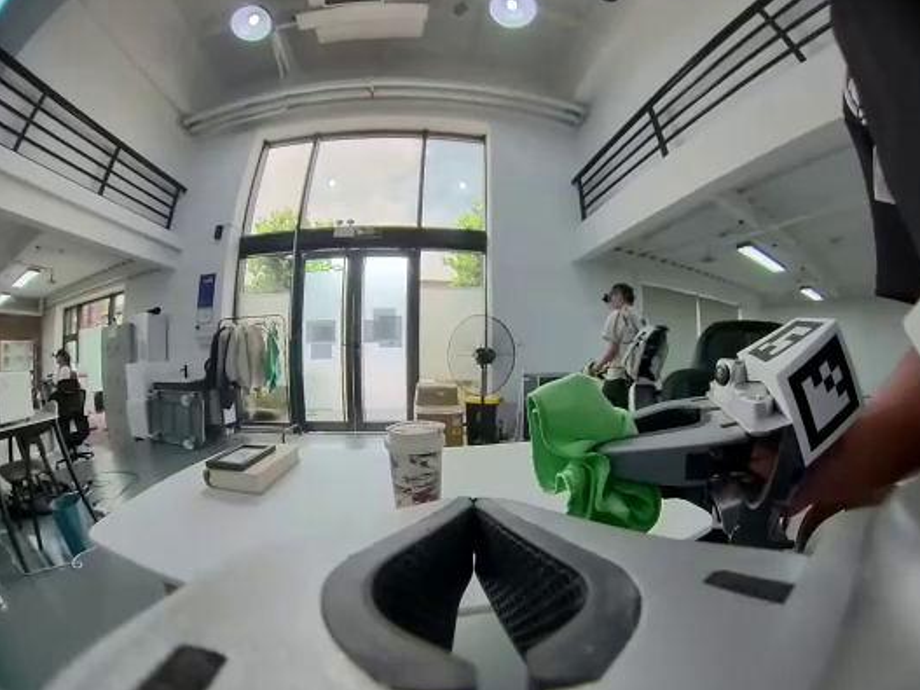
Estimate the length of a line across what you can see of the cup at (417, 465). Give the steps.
True size ≈ 7.1 cm
Edges: (390, 465), (440, 465)
Size in the image = 440 − 390 = 50 px
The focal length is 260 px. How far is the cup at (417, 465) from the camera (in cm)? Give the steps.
Depth = focal length × true size / size in the image = 260 × 7.1 / 50 = 36.9 cm
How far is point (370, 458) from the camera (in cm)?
71.6
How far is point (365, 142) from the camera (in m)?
3.081
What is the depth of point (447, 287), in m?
3.426
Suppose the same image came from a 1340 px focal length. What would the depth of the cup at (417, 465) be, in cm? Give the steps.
Depth = focal length × true size / size in the image = 1340 × 7.1 / 50 = 190.3 cm
